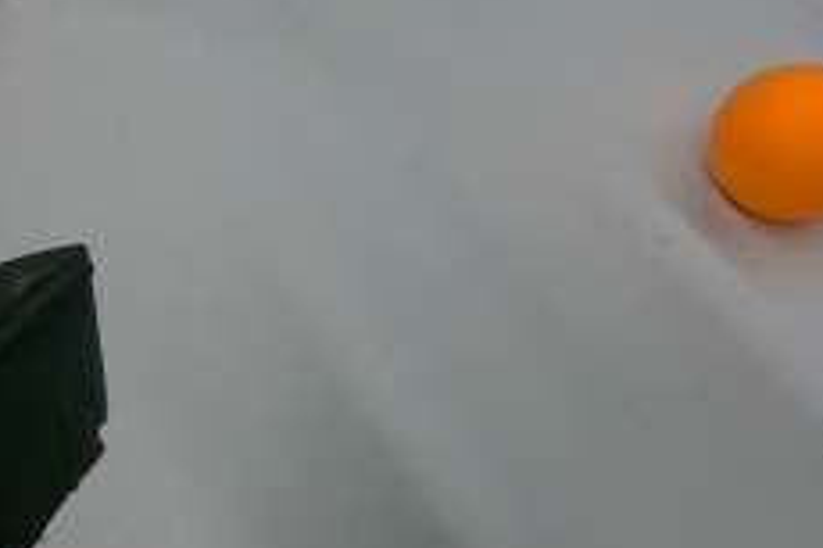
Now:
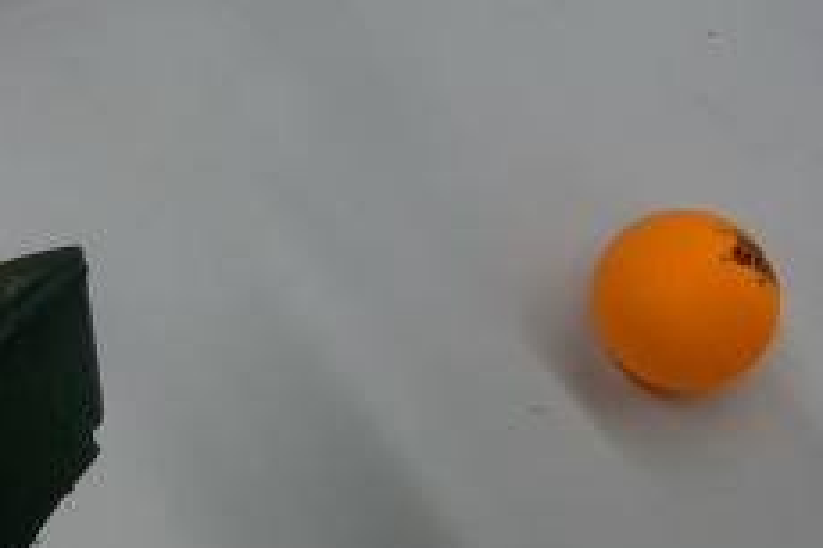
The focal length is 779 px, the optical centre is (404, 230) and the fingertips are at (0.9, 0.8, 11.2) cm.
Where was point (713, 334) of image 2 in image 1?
out of view
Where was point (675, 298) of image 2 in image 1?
[787, 129]
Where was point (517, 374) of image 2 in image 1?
[643, 210]
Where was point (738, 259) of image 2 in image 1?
out of view
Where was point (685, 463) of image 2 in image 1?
[794, 283]
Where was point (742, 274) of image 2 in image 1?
out of view
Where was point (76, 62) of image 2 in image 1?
out of view
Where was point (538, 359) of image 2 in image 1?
[661, 201]
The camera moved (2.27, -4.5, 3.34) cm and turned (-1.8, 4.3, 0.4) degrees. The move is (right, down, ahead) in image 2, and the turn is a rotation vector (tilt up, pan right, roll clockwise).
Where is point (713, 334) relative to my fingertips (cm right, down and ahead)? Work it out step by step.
Match in image 1: out of view, so can't triangulate
Depth by eye ≈ 15.5 cm
Right of the camera = (x - centre x) × depth / focal length = (713 - 404) × 15.5 / 779 = 6.1 cm
Down from the camera = (y - centre y) × depth / focal length = (334 - 230) × 15.5 / 779 = 2.1 cm
From the fingertips = (right, down, depth) - fingertips = (6.1, 2.1, 15.5) - (0.9, 0.8, 11.2) = (5.2, 1.3, 4.3) cm
Between the fingers? no
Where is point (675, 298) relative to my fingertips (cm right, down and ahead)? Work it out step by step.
Match in image 1: (787, 129)
Lens distortion: small
Without the rotation = (787, 129) rotated by (1.8, -4.3, -0.4) degrees = (718, 105)
Disparity in y = 105 - 298 = -193 px
Pixels from centre = 105 - 230 = -125 px
Depth = (focal length × move down - pixels from centre × move ahead) / disparity = (779 × (-4.5) - (-125) × 3.34) / (-193) = (-3505.5 - (-417.5)) / (-193) = -3088 / (-193) = 16.0 cm
Right of the camera = (x - centre x) × depth / focal length = (675 - 404) × 16.0 / 779 = 5.6 cm
Down from the camera = (y - centre y) × depth / focal length = (298 - 230) × 16.0 / 779 = 1.4 cm
From the fingertips = (right, down, depth) - fingertips = (5.6, 1.4, 16.0) - (0.9, 0.8, 11.2) = (4.7, 0.6, 4.8) cm
Between the fingers? no
